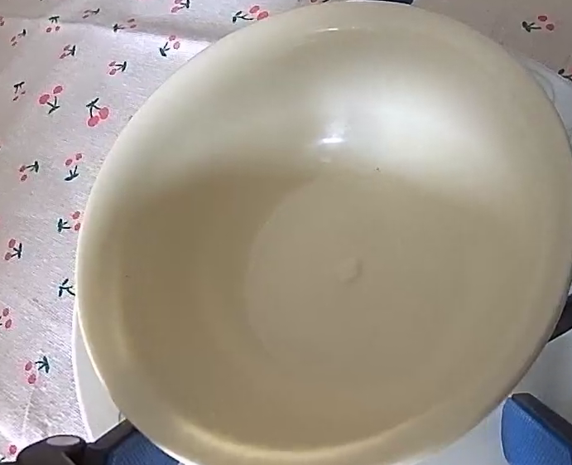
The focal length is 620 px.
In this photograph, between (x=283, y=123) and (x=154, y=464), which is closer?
(x=154, y=464)

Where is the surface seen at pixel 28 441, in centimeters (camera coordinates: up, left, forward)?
(-8.0, 10.3, 21.8)

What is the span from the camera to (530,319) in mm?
108

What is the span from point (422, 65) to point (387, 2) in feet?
0.066

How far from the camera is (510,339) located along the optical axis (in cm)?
10.8

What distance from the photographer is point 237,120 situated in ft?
0.533

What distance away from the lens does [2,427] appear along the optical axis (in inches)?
8.82

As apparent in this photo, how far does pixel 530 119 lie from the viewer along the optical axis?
123mm

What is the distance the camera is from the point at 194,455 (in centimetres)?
11.7

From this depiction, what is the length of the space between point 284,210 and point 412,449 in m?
0.076

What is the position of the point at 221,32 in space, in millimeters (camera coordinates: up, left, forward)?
(96, 32, 284)

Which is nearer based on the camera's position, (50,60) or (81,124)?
(81,124)

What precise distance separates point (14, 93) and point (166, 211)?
0.218 m

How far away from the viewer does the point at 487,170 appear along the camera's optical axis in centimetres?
13.4

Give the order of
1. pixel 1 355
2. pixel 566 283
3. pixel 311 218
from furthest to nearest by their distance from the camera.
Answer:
1. pixel 1 355
2. pixel 311 218
3. pixel 566 283

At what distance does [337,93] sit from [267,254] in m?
0.046

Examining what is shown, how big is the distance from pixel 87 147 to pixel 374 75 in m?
0.172

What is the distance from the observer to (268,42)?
155 millimetres

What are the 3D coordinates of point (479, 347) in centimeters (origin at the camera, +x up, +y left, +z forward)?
(-2.3, -3.8, 11.6)

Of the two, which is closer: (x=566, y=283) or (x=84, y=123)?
(x=566, y=283)

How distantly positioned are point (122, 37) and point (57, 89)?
0.043m

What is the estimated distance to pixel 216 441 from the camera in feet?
0.388

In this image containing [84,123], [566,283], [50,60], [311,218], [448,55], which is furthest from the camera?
[50,60]
